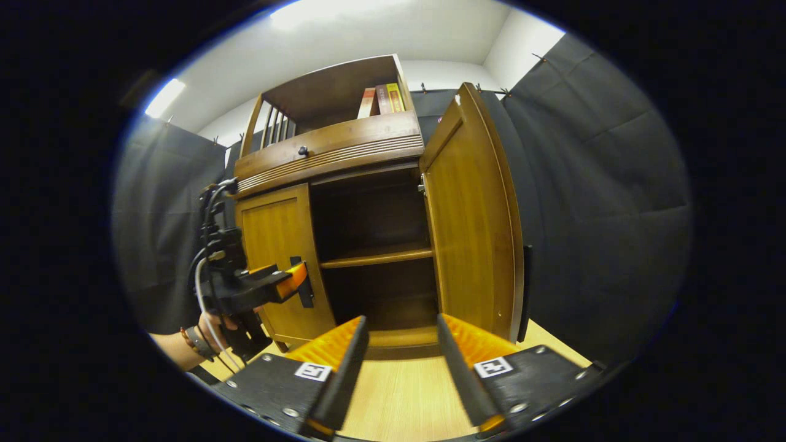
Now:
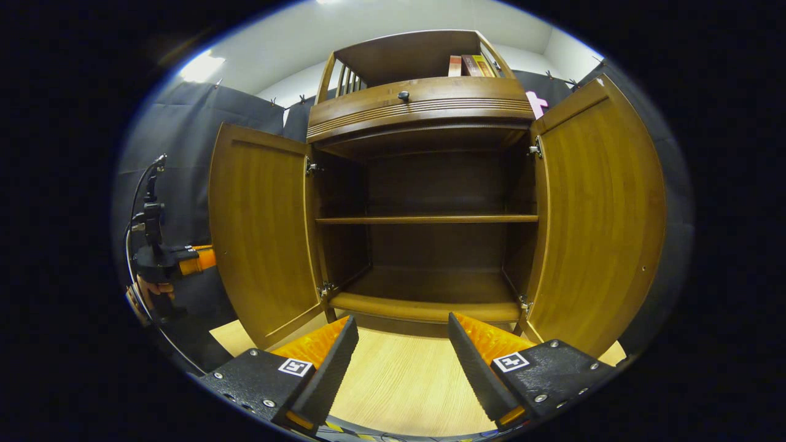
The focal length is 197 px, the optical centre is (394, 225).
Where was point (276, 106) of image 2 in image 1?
[218, 146]
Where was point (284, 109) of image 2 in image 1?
[225, 149]
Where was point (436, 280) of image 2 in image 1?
[369, 308]
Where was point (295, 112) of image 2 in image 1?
[236, 151]
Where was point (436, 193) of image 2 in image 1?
[357, 229]
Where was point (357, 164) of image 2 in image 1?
hidden
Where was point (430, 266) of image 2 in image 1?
[364, 295]
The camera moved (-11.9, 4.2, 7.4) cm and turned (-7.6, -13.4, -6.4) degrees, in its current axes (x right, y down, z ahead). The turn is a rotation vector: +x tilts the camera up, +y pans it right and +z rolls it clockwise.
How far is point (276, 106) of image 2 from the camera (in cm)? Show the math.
In image 1: (218, 146)
Lens distortion: too large to triangulate
Depth by eye ≈ 96.4 cm
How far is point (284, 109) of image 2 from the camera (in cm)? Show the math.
In image 1: (225, 149)
Lens distortion: too large to triangulate
Depth by eye ≈ 103.8 cm
